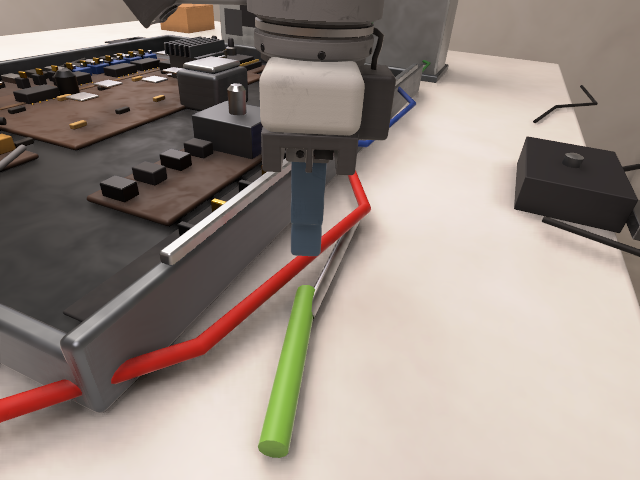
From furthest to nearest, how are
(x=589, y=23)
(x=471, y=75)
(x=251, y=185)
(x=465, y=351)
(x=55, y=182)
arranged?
(x=589, y=23)
(x=471, y=75)
(x=55, y=182)
(x=251, y=185)
(x=465, y=351)

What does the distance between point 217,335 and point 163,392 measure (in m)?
0.054

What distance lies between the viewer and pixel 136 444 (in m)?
0.269

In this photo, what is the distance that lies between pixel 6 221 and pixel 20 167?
0.483ft

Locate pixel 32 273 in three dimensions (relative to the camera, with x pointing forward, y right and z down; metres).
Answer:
(0.376, -0.262, 0.030)

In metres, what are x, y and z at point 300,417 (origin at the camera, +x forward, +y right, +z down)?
(0.292, -0.014, 0.125)

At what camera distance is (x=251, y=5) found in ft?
0.654

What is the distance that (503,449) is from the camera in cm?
28.1

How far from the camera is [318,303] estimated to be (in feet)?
1.219

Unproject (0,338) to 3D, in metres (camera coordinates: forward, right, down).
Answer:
(0.283, -0.219, 0.067)

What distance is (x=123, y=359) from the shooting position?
0.286 m

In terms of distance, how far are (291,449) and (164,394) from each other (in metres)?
0.102

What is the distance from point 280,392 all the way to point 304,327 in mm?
65

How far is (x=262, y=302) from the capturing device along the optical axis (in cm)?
35.5

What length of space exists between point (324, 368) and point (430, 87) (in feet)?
3.311

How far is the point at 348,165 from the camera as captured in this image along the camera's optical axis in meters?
0.204

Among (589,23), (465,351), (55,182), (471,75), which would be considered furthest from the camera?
(589,23)

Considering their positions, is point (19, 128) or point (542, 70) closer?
point (19, 128)

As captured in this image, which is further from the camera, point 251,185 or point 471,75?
point 471,75

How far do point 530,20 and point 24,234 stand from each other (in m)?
2.619

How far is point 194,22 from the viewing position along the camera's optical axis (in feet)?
5.525

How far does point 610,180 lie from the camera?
54.7 cm

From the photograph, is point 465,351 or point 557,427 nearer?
point 557,427
